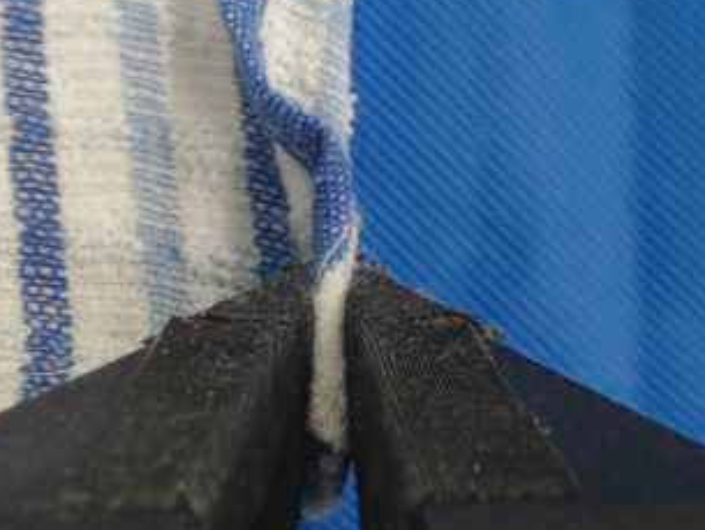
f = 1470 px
how far is point (449, 427) from point (174, 153) in real life
In millimeters, please.
Answer:
73
What's the depth to the white hem near (331, 336), in millimeters?
Answer:
138
How far into the scene is point (449, 427), counting from the camera, in millimeters?
Answer:
99
